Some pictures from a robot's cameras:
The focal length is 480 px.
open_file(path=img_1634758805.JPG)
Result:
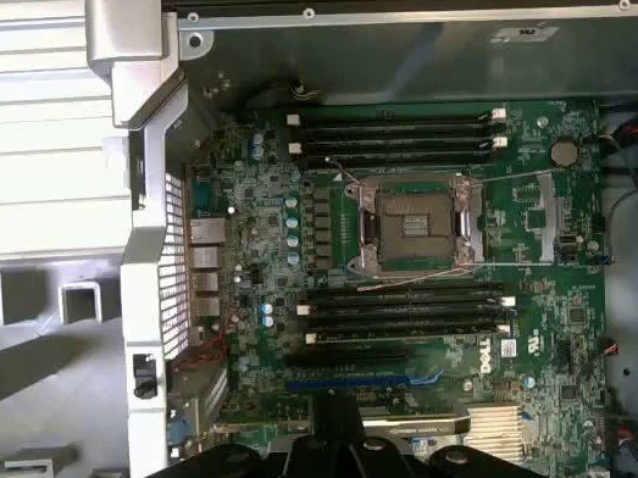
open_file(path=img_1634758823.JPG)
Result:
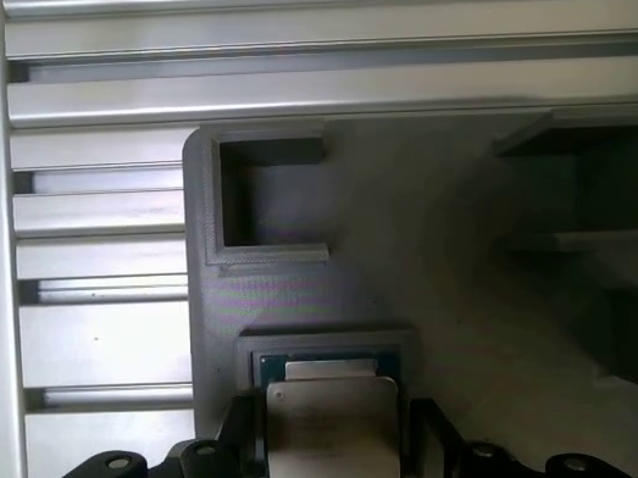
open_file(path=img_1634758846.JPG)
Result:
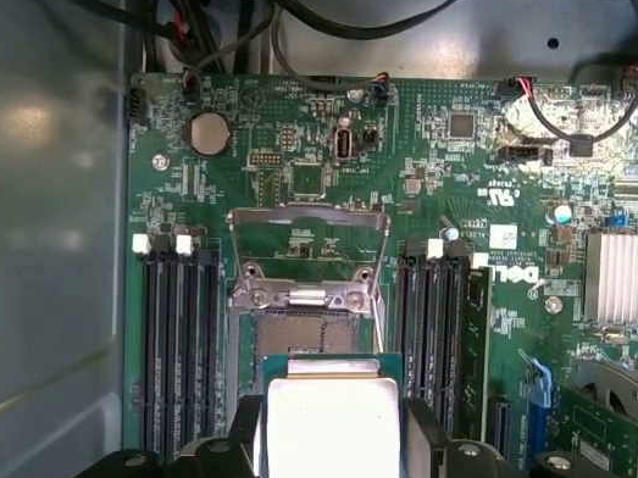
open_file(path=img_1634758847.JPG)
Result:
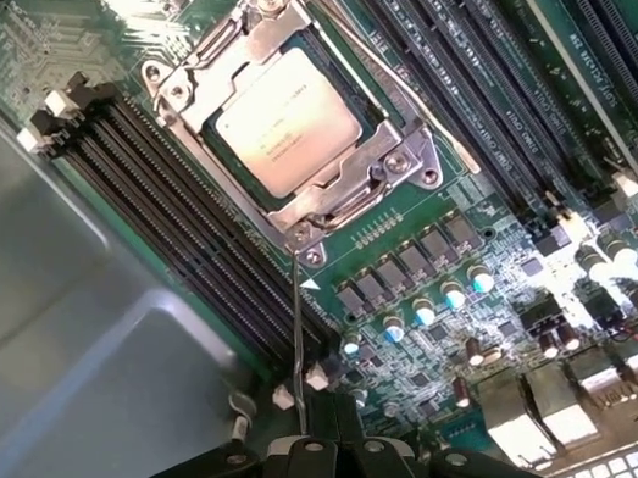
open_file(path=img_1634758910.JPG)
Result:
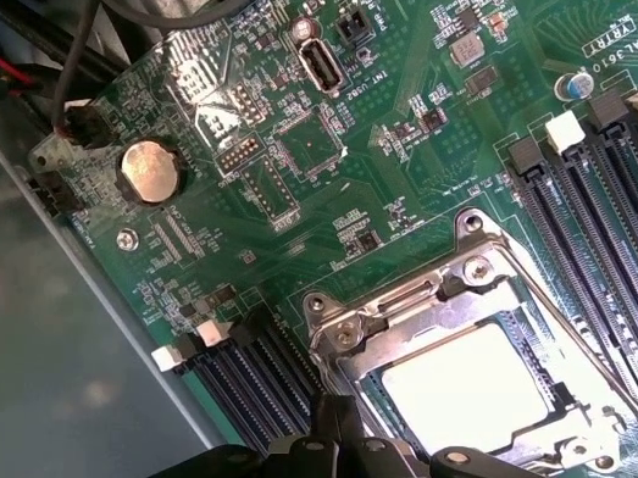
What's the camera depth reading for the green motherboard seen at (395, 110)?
143 millimeters
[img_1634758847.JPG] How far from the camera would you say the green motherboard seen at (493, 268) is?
193 millimeters
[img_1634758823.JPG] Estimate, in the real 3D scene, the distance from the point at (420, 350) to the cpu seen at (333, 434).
41 millimeters
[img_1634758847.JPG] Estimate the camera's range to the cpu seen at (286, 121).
173 millimeters
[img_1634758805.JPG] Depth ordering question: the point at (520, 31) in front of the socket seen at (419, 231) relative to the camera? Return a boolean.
true
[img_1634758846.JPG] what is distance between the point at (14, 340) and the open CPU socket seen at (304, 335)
124 millimeters
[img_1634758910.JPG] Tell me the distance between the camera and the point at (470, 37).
133 millimeters
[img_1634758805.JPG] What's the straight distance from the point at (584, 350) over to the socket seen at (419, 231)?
158 millimeters
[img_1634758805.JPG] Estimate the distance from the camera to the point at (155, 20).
207 millimeters
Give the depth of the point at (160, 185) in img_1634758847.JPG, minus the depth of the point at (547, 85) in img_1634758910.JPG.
57 millimeters
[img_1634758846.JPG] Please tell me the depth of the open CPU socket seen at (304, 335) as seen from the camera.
231 millimeters
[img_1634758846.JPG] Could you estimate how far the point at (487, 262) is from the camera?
239 millimeters
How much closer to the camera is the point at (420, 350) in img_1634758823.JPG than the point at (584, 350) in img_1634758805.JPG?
205 millimeters
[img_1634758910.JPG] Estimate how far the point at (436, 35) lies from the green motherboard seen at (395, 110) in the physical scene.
22 millimeters
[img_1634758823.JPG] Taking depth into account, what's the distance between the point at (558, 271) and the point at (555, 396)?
43 millimeters
